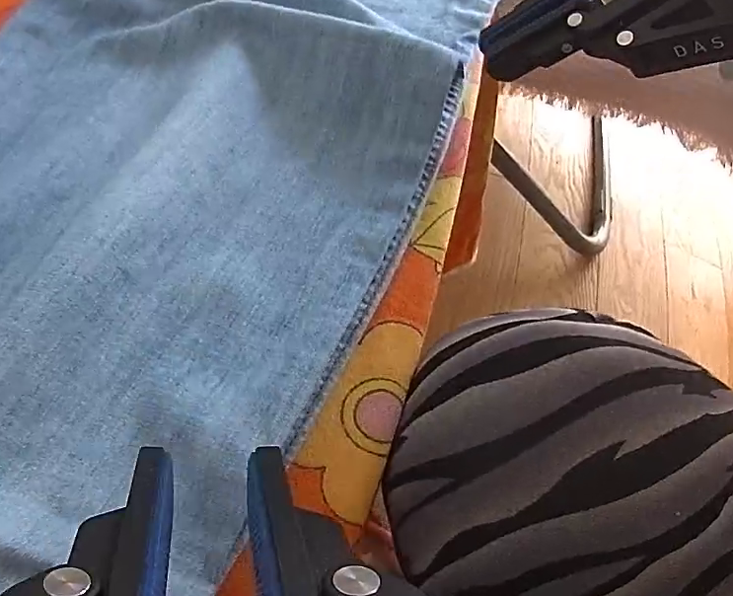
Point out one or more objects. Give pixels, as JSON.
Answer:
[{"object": "metal chair leg", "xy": [564, 213]}]

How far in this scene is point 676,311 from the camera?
746mm

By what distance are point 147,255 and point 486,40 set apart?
174 mm

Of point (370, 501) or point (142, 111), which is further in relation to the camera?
point (142, 111)

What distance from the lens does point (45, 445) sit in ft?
0.51

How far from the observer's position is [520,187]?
0.66m

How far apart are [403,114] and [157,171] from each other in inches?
4.24

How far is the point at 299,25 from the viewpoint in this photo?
0.870 feet

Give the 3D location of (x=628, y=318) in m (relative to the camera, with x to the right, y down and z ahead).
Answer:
(0.338, 0.023, 0.722)

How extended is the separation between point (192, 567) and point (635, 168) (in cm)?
93.2

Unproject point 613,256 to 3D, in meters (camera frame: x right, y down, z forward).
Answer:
(0.338, -0.056, 0.774)

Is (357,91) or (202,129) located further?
(357,91)

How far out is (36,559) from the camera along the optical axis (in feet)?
0.44

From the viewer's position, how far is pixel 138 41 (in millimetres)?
268

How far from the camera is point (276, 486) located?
101mm

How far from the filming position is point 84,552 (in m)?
0.08

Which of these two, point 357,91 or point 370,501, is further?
point 357,91

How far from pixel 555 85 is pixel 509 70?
268 millimetres
